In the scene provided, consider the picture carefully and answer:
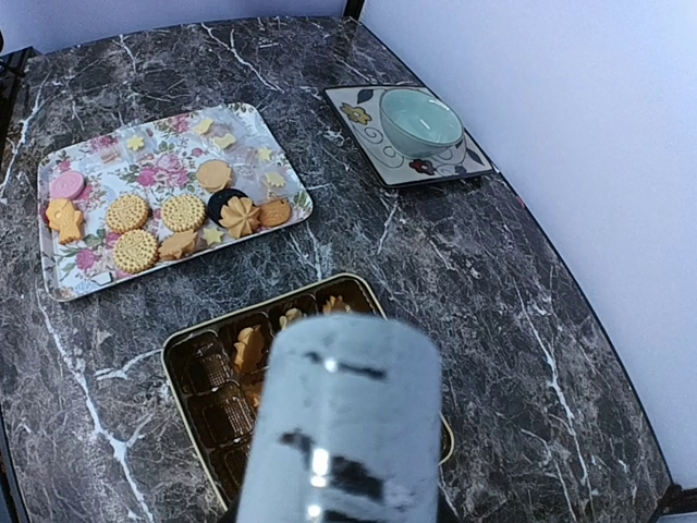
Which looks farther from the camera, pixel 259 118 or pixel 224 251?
pixel 259 118

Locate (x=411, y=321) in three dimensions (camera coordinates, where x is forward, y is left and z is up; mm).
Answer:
(379, -76, -61)

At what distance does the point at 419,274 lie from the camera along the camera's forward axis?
413mm

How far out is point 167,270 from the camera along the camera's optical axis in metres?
0.341

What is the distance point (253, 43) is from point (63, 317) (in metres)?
0.552

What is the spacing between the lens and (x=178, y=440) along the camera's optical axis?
26.8cm

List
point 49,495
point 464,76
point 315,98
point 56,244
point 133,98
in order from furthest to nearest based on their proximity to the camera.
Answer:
point 464,76 > point 315,98 > point 133,98 > point 56,244 > point 49,495

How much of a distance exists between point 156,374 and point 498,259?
1.361ft

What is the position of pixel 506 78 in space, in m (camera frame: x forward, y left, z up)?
(0.507, -0.270, 0.294)

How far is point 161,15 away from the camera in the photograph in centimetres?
58.0

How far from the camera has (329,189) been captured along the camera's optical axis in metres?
0.444

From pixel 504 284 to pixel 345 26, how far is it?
0.635 metres

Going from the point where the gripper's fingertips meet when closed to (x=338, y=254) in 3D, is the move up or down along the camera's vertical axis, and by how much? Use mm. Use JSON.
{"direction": "up", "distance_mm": 61}

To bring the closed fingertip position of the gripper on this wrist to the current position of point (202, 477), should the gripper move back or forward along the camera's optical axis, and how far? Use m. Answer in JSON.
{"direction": "back", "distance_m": 0.025}

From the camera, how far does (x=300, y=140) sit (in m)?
0.477

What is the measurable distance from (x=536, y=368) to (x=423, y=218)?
0.232 metres

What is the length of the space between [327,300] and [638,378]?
1.634 ft

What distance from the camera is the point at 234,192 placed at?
38.6 centimetres

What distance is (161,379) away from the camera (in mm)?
290

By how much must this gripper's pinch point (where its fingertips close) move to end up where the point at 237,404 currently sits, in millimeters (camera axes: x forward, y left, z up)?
(163, 75, -53)

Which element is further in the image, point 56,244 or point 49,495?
point 56,244

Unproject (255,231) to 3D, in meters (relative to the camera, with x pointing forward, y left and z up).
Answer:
(0.382, 0.086, 0.032)

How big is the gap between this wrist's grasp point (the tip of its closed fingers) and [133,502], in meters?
0.260

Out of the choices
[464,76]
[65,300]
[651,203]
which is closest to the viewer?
[65,300]

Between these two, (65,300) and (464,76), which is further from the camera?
(464,76)

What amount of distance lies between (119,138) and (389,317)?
38.7 centimetres

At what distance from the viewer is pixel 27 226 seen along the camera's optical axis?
1.044 feet
